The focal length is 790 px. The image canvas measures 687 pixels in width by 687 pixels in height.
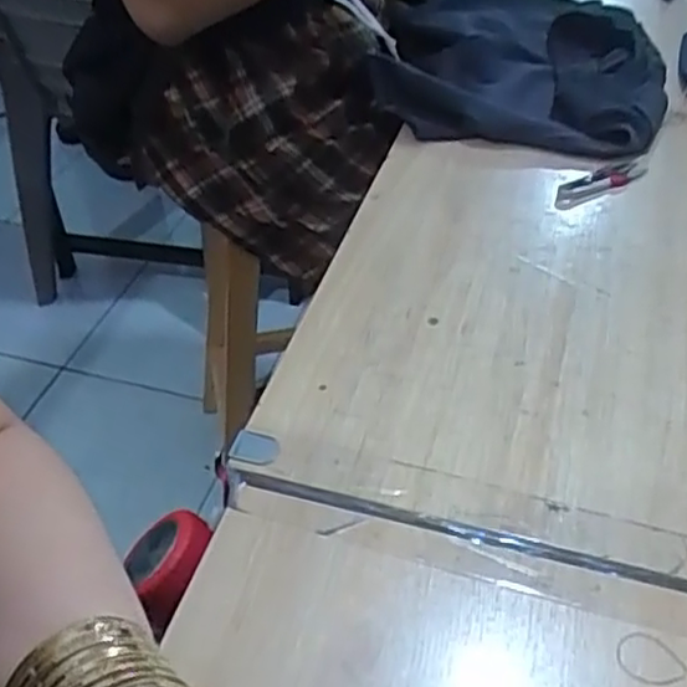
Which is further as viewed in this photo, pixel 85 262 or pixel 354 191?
pixel 85 262

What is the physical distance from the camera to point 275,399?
51.1 centimetres

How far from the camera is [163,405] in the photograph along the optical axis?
1.586 m

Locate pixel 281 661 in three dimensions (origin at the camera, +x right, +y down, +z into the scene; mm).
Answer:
(-30, 154, 393)

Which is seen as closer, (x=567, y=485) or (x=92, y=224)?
(x=567, y=485)

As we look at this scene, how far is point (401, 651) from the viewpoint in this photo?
39.9 centimetres

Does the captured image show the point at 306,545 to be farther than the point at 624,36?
No

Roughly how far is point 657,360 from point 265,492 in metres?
0.279

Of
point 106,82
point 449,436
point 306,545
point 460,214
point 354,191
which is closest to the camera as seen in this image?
point 306,545

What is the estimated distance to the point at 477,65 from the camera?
0.874 m

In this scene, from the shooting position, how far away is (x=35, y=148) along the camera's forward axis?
1651 millimetres

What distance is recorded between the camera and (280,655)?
0.395 metres

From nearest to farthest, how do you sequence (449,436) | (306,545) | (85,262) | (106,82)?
(306,545), (449,436), (106,82), (85,262)

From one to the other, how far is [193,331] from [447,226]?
1.117m

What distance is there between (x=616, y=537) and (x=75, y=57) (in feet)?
2.552

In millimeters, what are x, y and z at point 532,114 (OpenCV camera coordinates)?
(175, -211, 718)

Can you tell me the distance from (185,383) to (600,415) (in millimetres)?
1186

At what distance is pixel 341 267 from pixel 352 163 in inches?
8.18

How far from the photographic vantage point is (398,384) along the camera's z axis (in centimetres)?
51.7

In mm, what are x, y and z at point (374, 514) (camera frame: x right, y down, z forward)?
(18, 97, 454)

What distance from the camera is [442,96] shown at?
76.4cm

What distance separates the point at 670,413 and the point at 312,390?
0.230 metres

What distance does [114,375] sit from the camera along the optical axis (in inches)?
65.00
